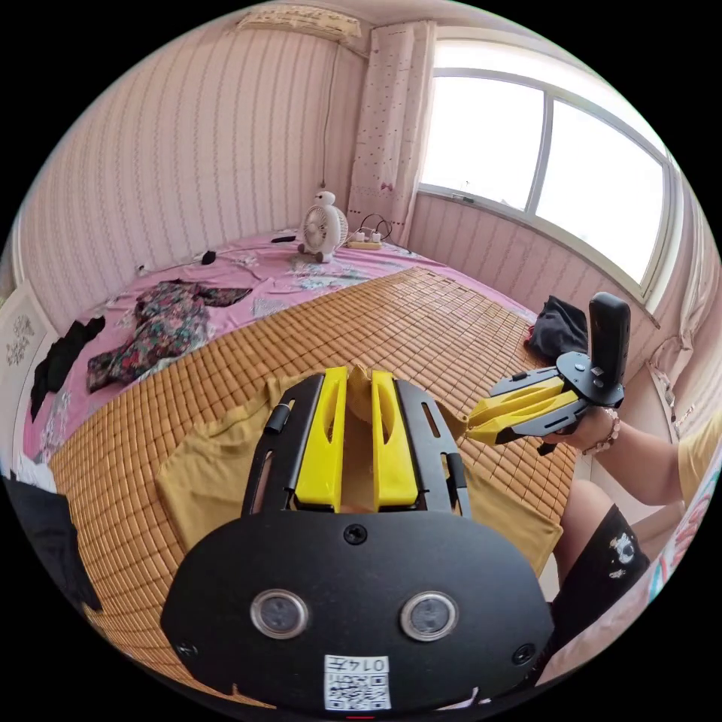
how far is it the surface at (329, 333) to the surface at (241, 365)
22.7 cm
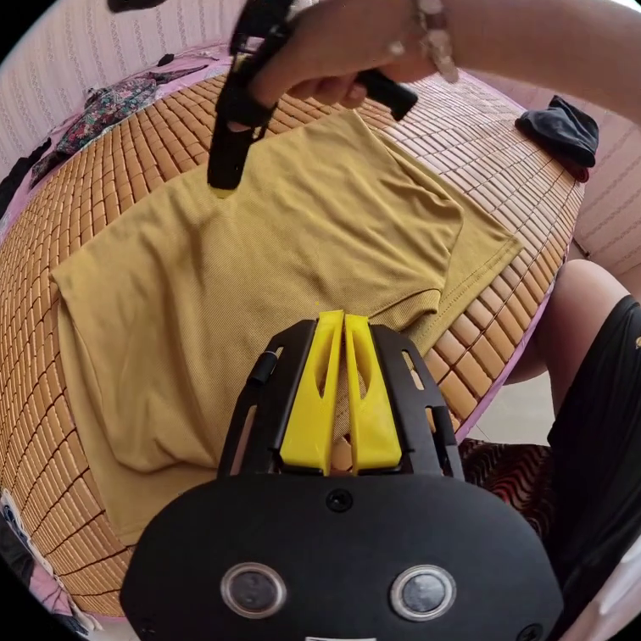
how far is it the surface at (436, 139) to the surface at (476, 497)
44.6 cm
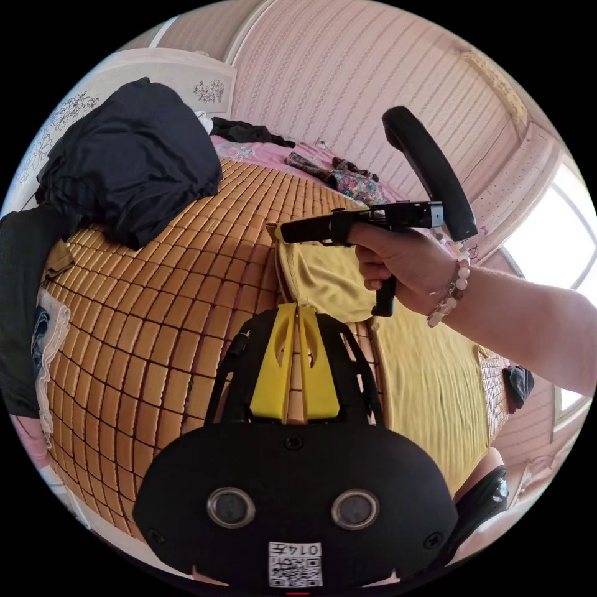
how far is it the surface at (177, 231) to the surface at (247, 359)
23.9 cm
